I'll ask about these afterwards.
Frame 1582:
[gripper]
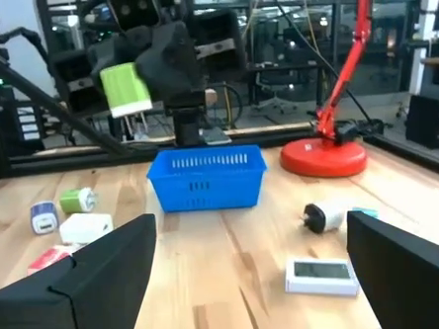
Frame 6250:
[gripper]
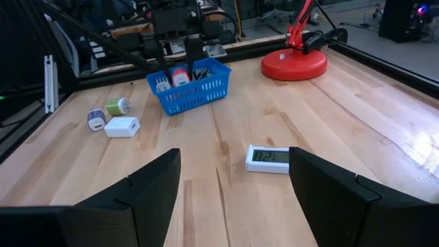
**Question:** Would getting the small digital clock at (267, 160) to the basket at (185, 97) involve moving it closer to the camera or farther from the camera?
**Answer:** Farther

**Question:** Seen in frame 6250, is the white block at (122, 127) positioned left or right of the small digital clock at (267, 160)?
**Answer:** Left

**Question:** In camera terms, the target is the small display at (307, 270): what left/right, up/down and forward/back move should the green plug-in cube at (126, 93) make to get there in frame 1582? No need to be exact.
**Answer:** Right: 6 inches / down: 6 inches / forward: 2 inches

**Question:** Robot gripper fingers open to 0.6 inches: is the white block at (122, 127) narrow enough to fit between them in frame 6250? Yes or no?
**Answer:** No

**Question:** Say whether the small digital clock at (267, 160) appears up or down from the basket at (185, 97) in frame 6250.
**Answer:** Down

